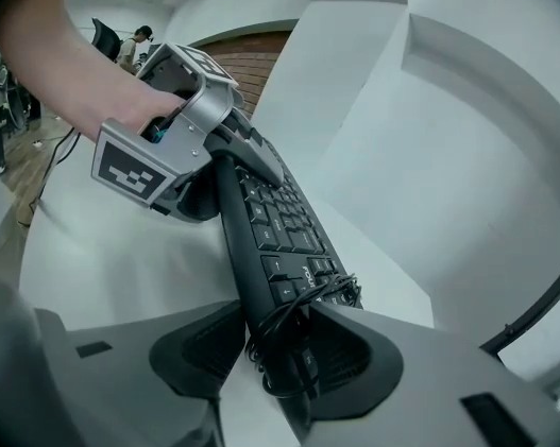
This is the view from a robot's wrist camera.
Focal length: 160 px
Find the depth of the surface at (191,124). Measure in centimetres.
It's 9.8 centimetres away.
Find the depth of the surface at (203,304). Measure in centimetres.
It's 13.2 centimetres away.
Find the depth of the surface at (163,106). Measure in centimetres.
It's 8.5 centimetres away.
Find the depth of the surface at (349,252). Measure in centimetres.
It's 31.6 centimetres away.
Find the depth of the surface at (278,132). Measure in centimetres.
It's 54.5 centimetres away.
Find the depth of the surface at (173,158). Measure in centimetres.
It's 8.3 centimetres away.
